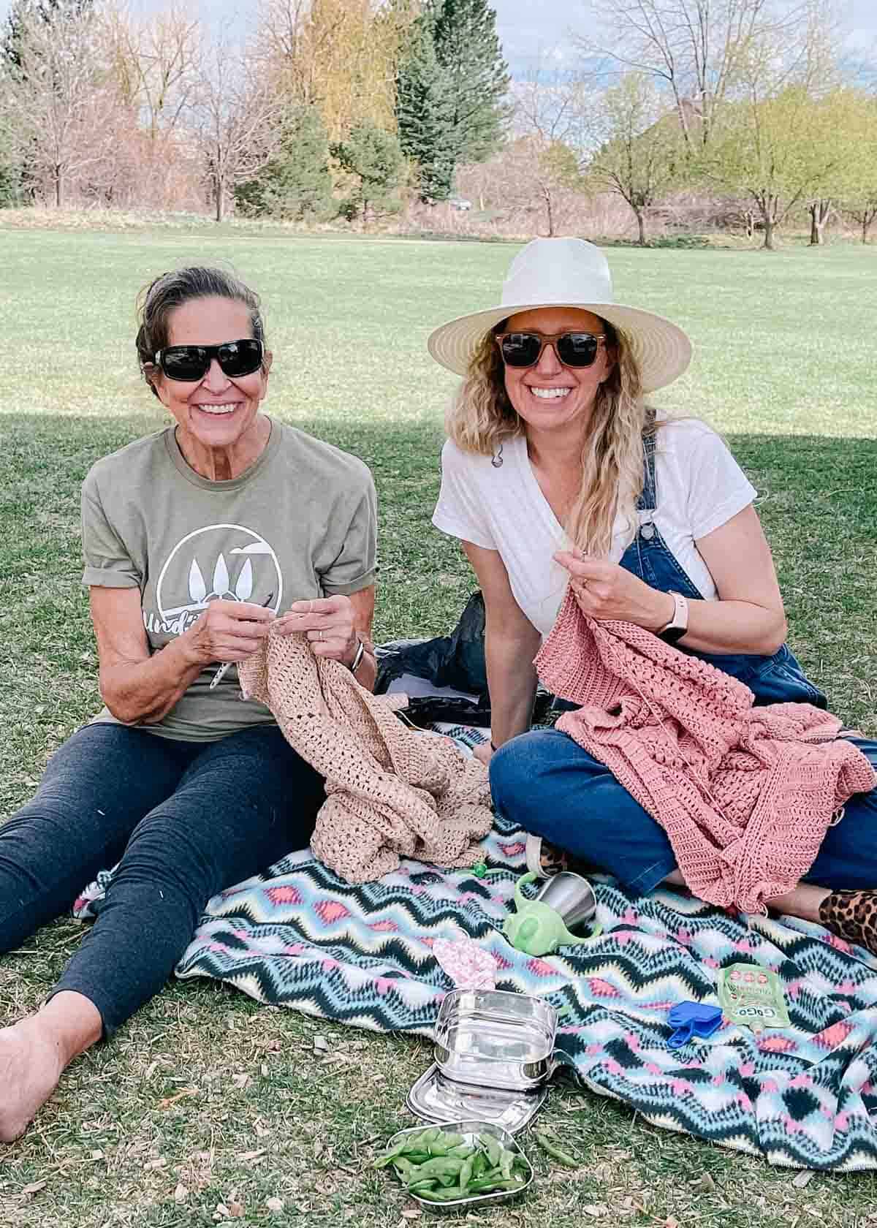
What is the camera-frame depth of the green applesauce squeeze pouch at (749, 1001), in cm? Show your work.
Edge pixels: (718, 997), (785, 997)
Physical size parallel to the image plane: about 14.4 cm
Size in pixels = 785 - 718 = 67 px
Focal length: about 1320 px
Distance = focal length * physical size / size in pixels = 1320 * 14.4 / 67 = 283.7 cm
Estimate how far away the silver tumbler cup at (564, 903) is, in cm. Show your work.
Edge pixels: (548, 879), (592, 919)
Physical size parallel to the image plane: about 14.1 cm
Size in pixels = sqrt((592 - 548)^2 + (919 - 879)^2) = 59 px
Distance = focal length * physical size / size in pixels = 1320 * 14.1 / 59 = 315.5 cm
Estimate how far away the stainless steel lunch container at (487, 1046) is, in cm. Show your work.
Edge pixels: (433, 1038), (555, 1037)
Physical size parallel to the image plane: about 24.3 cm
Size in pixels = sqrt((555 - 433)^2 + (1038 - 1037)^2) = 122 px
Distance = focal length * physical size / size in pixels = 1320 * 24.3 / 122 = 262.9 cm
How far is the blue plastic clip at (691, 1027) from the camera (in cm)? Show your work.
Edge pixels: (666, 1024), (723, 1024)
Physical size parallel to the image plane: about 11.5 cm
Size in pixels = 723 - 666 = 57 px
Distance = focal length * physical size / size in pixels = 1320 * 11.5 / 57 = 266.3 cm
